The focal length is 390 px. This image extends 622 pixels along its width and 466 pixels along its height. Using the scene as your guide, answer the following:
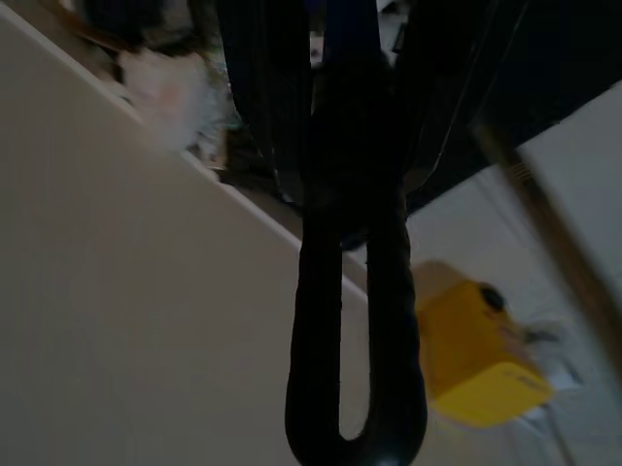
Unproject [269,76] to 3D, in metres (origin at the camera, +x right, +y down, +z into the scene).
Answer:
(-0.007, -0.025, 0.064)

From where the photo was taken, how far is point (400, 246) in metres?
0.075

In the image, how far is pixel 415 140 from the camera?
0.255ft

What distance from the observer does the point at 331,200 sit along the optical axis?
7.9cm

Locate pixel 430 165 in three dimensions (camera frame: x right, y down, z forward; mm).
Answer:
(25, -13, 83)

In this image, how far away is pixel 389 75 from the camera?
3.50 inches

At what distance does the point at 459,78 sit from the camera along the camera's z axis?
6.5 centimetres

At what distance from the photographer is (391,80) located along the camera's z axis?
0.088 m

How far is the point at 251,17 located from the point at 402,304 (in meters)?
0.053

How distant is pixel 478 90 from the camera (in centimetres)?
6.7

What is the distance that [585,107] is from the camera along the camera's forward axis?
0.407 metres

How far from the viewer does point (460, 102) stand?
6.9 centimetres

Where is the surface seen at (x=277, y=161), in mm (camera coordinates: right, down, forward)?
(-7, -14, 80)
